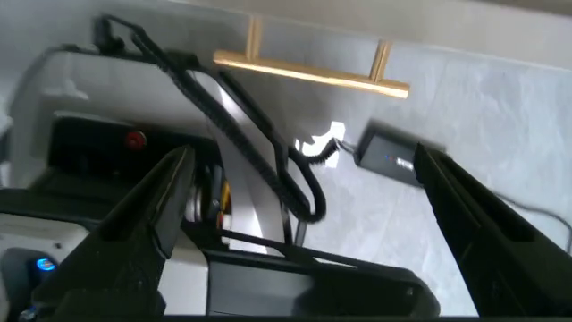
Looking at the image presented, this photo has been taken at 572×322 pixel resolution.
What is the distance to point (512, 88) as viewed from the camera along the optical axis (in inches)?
26.30

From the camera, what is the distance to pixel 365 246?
891 millimetres

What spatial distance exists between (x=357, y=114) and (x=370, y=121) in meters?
0.037

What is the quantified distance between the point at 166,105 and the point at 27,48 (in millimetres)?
448

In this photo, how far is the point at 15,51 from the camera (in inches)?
25.56

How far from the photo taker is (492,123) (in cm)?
70.4

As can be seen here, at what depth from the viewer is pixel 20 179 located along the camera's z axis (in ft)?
1.761

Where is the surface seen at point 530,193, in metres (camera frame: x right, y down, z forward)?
(0.666, 0.088, 0.783)

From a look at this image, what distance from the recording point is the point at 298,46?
0.630 m

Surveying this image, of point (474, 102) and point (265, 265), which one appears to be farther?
point (474, 102)

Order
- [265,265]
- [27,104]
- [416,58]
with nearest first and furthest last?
1. [265,265]
2. [27,104]
3. [416,58]

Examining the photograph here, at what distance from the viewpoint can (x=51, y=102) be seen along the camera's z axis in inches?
18.91

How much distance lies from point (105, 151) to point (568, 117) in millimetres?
1017

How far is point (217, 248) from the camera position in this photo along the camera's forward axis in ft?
0.968

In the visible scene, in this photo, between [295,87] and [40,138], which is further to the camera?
[295,87]

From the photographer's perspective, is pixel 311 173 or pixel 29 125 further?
pixel 311 173

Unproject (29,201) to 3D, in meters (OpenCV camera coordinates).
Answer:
(-0.273, 0.043, 0.310)

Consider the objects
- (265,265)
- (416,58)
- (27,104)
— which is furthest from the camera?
(416,58)

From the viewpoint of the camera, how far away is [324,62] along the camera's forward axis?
64.5cm

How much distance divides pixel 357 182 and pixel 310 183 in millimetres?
153

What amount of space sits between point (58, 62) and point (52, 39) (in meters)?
0.259

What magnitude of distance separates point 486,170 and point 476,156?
0.055 metres

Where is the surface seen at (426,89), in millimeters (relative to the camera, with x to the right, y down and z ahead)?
(325, -163, 664)
